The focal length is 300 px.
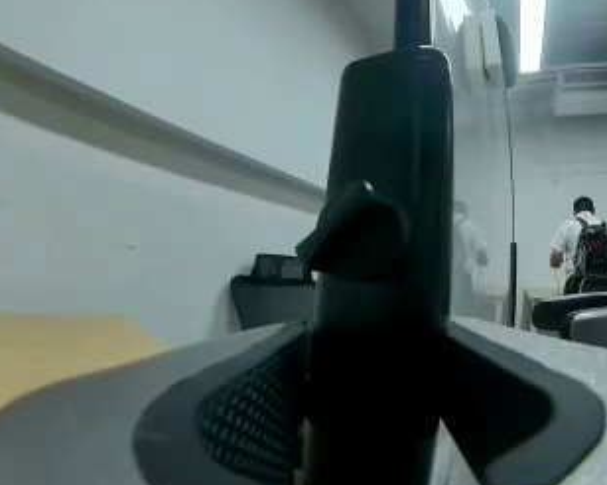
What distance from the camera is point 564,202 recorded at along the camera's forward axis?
2785 millimetres

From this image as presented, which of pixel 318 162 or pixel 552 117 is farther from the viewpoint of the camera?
pixel 552 117

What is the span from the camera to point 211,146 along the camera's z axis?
1306mm

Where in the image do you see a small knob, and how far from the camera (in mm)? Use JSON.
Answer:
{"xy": [345, 223], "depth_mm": 80}

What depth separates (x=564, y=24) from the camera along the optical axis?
1.70 m

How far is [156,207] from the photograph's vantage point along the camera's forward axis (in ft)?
3.87

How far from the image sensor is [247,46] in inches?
53.50

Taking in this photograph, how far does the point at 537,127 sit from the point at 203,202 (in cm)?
402.6

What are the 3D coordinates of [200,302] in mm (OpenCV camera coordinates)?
(-465, 276, 1381)

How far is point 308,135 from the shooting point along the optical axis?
1840 millimetres

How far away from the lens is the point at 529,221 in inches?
120.15

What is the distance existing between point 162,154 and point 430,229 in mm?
1291

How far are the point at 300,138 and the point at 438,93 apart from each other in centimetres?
181.6

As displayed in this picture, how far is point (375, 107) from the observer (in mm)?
76

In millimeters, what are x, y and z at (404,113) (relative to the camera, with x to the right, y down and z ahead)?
(27, -35, 73)

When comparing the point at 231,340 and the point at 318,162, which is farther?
the point at 318,162

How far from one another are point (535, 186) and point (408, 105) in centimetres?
413.0

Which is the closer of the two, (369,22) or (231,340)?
(231,340)
